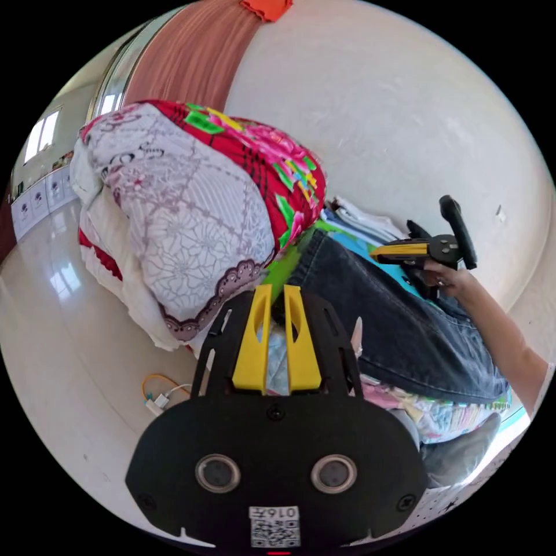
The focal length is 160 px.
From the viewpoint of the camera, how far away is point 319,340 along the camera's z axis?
7.8cm

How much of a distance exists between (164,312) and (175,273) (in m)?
0.045

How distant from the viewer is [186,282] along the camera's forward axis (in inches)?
5.03

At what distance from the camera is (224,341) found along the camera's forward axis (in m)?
0.076

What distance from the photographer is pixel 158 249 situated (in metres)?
0.109

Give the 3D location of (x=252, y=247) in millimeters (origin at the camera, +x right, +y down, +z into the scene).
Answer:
(-33, -44, 194)

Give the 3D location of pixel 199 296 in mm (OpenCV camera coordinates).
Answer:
(-75, 12, 142)

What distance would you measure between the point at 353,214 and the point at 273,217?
0.516 m

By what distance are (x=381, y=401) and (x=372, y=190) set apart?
3.541 ft

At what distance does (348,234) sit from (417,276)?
31.5 cm

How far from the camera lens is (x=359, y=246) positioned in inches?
22.08

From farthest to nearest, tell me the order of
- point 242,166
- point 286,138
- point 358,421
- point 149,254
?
point 286,138 → point 242,166 → point 149,254 → point 358,421

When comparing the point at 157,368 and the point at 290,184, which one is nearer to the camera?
the point at 290,184

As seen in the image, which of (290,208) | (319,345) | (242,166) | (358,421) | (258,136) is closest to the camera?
(358,421)

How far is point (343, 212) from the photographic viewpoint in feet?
1.970

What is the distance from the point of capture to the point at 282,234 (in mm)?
251

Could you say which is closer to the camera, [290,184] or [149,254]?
[149,254]

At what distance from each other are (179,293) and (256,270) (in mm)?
109

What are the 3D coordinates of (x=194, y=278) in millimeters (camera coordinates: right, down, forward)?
(-76, -4, 133)

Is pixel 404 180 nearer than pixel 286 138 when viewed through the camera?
No

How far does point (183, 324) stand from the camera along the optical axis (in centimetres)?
14.1

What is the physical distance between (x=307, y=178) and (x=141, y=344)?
108.4 centimetres

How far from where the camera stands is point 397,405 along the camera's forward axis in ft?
0.543
